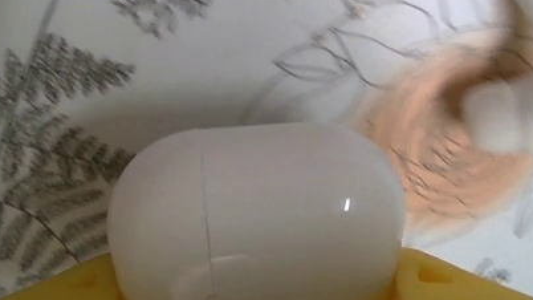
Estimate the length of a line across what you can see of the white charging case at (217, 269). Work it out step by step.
Physical span ~ 3.9 cm
Edges: (117, 275), (396, 260)
Span in the image = sqrt((396 - 117)**2 + (275 - 260)**2) = 279 px
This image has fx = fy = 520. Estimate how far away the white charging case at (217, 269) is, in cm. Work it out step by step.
Distance = focal length * physical span / span in the image = 520 * 3.9 / 279 = 7.3 cm
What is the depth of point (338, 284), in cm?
7.1
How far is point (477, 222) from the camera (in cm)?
10.8
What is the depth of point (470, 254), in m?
0.112
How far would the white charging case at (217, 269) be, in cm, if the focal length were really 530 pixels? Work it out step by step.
Distance = focal length * physical span / span in the image = 530 * 3.9 / 279 = 7.4 cm
